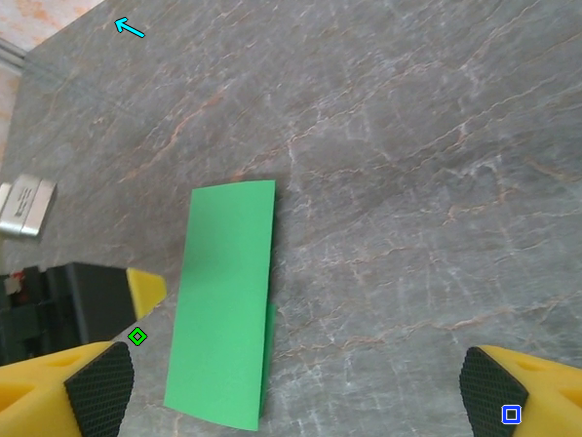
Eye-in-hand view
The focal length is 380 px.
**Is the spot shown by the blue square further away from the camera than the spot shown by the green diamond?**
no

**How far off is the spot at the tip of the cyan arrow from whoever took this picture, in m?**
0.548 meters

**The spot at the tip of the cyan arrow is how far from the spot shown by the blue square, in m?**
0.644 meters

